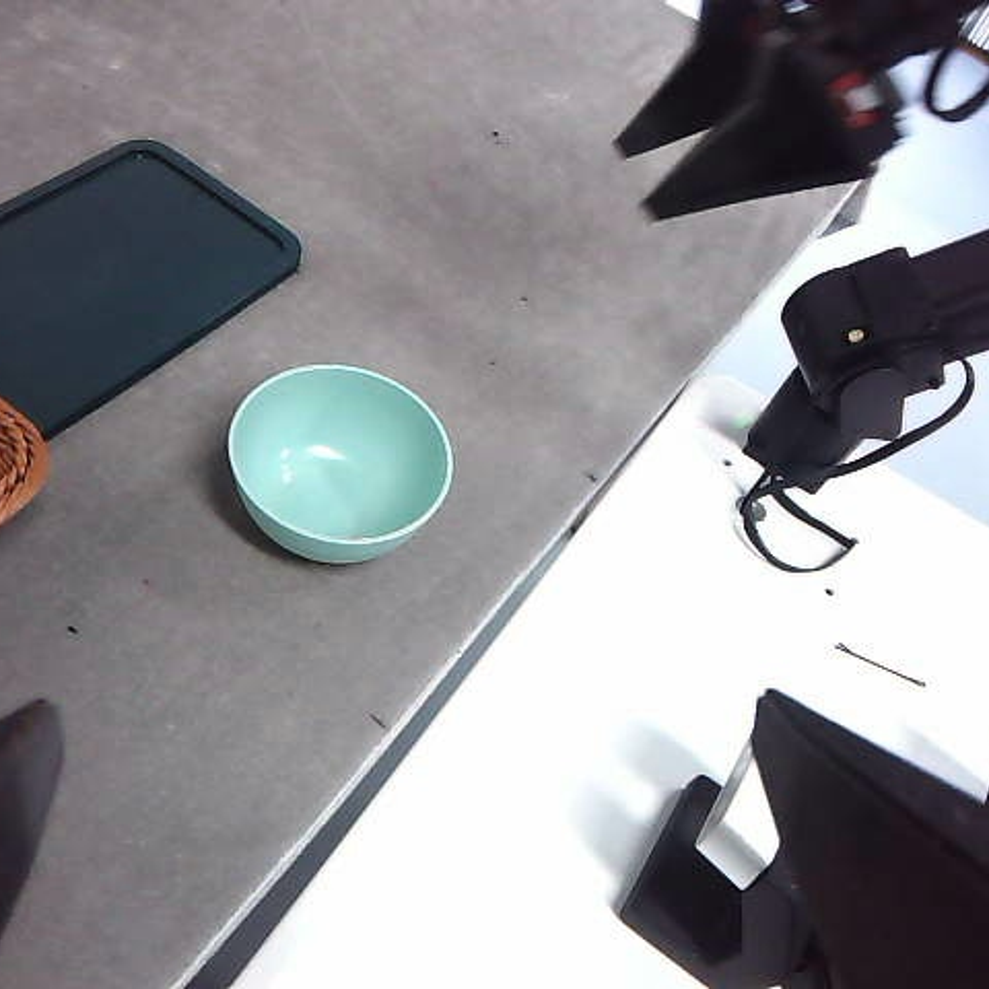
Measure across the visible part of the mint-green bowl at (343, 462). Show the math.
Actual size ≈ 11.5 cm
Opposite edges: (265, 531), (406, 389)
Size in the image = √((406 − 265)² + (531 − 389)²) = 200 px
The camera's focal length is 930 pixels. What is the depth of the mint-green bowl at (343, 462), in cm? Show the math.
Depth = focal length × actual size / size in the image = 930 × 11.5 / 200 = 53.5 cm
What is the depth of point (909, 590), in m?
0.58
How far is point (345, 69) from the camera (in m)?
0.80
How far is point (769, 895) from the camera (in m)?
0.43
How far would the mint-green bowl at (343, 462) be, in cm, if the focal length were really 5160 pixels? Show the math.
Depth = focal length × actual size / size in the image = 5160 × 11.5 / 200 = 296.7 cm
